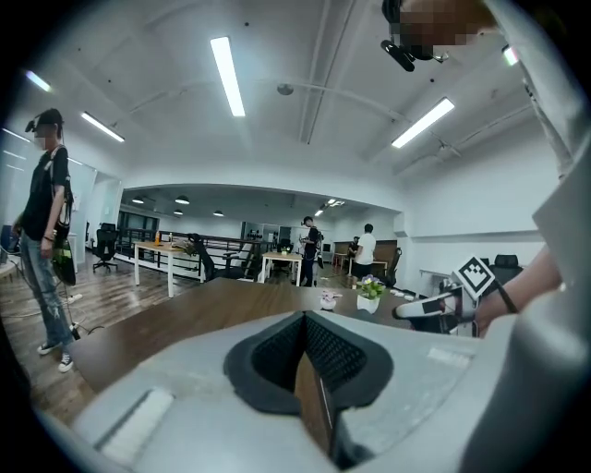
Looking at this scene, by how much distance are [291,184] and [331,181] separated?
0.87 metres

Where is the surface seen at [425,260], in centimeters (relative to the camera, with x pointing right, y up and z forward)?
(283.0, -48.0, 244.1)

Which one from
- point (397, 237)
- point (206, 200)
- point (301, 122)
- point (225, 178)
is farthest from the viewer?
point (206, 200)

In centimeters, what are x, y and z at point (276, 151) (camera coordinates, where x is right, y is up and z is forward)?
(-46.2, 185.5, 267.1)

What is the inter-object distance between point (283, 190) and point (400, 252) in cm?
278.0

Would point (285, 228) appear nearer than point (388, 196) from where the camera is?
No

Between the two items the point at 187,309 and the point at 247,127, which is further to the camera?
the point at 247,127

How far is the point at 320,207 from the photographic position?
16.494 feet

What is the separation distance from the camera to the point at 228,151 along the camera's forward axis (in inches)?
100.84

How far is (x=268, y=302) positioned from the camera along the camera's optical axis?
0.58 metres

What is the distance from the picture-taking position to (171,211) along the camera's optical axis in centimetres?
433.0

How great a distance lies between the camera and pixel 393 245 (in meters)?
3.45

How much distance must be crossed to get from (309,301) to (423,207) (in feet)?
11.38

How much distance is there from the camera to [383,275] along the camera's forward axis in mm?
2865

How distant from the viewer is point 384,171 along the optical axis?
292.1 centimetres

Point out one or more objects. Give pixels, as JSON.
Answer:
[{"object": "person", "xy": [45, 231]}]

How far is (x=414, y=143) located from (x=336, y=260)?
4482 millimetres

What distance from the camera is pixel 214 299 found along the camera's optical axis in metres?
0.51
